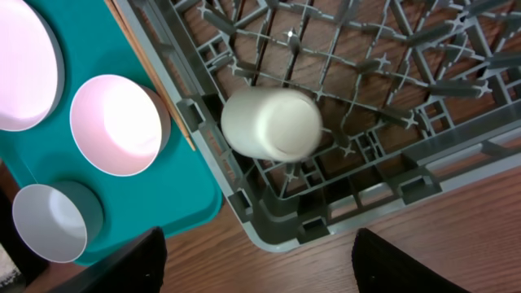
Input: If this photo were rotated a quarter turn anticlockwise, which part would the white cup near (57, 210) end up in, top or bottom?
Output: bottom
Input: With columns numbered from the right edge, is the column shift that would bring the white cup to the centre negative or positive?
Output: negative
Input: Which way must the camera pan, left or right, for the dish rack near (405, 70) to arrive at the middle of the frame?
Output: right
